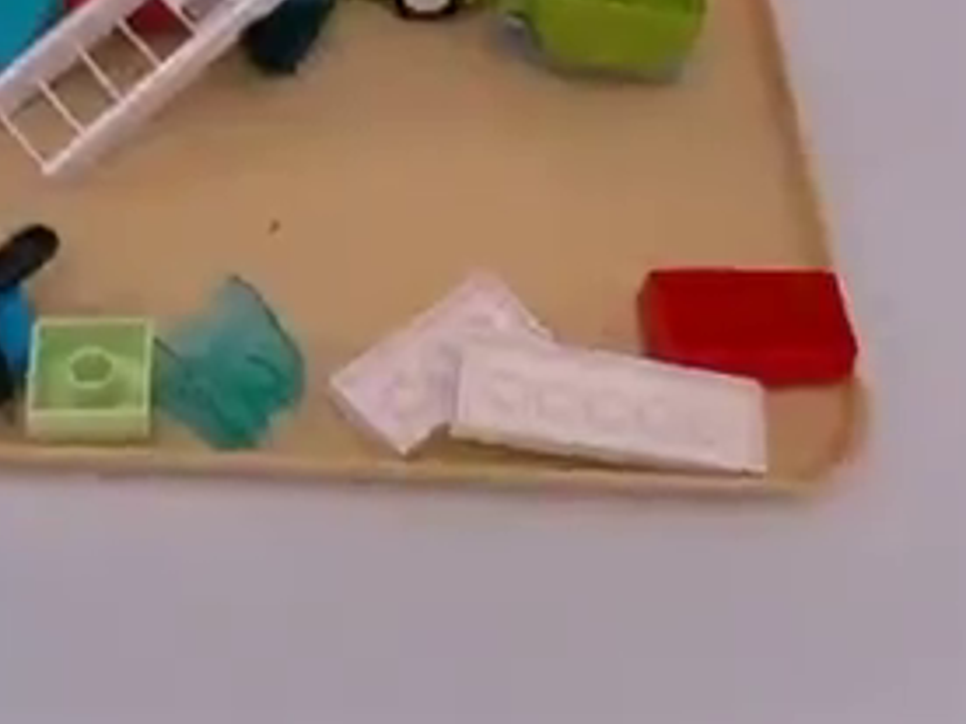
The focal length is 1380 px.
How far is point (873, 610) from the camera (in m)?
0.407
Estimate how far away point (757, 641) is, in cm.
39.3
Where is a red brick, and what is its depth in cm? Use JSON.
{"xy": [747, 323], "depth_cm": 43.6}
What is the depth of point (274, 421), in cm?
40.2
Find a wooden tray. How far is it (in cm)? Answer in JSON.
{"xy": [572, 194], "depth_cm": 48.3}
